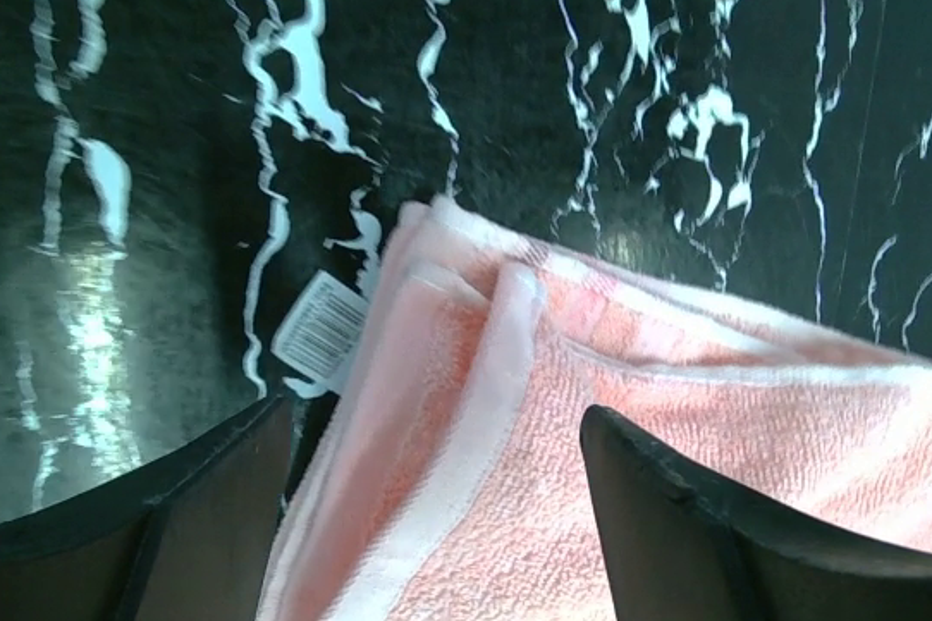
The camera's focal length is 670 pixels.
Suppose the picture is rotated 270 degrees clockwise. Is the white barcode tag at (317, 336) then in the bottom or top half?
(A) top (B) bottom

(B) bottom

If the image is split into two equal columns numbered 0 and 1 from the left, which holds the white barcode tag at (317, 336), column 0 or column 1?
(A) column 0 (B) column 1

(A) column 0

